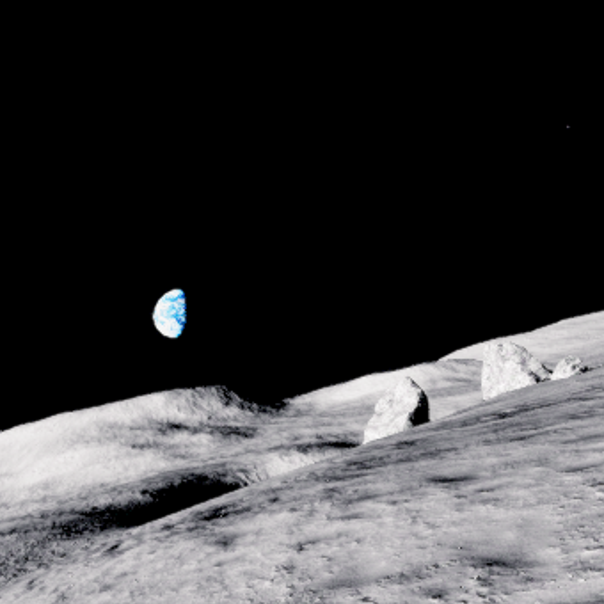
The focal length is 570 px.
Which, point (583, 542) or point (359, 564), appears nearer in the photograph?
point (583, 542)

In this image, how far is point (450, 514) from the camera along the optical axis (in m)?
7.42

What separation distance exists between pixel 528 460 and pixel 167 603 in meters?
5.92

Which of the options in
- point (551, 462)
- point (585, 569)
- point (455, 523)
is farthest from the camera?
point (551, 462)

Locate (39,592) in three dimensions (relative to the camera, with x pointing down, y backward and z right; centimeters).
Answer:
(569, -1134, -501)

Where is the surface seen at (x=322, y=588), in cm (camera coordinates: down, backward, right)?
(316, -611, 25)

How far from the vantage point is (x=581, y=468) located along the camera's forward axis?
770 cm

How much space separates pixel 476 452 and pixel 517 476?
332 centimetres

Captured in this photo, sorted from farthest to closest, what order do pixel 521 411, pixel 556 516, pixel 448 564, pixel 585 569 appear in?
pixel 521 411 → pixel 556 516 → pixel 448 564 → pixel 585 569

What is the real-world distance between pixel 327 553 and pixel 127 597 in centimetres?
323

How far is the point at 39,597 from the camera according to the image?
10.7 m

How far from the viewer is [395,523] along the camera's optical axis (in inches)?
308

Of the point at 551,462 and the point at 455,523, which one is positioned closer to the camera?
the point at 455,523

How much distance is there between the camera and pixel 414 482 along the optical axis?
10180 mm

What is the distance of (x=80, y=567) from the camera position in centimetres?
1369

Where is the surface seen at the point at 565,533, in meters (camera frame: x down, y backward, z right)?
(2.38, -5.49, 2.70)

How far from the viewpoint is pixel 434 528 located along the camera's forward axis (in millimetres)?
7008

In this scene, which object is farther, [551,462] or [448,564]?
[551,462]

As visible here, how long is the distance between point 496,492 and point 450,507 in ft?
2.27

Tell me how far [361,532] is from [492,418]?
37.2 ft

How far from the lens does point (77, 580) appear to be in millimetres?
11228

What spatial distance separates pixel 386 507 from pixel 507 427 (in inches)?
263

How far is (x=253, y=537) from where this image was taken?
31.9ft
